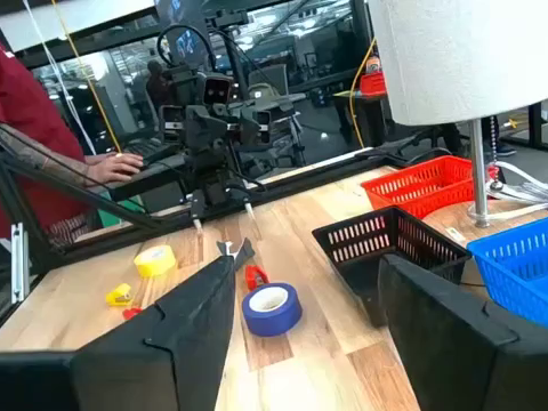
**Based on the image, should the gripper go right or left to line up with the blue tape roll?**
left

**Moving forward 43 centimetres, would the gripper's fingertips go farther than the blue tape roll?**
yes

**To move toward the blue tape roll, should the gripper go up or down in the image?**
down

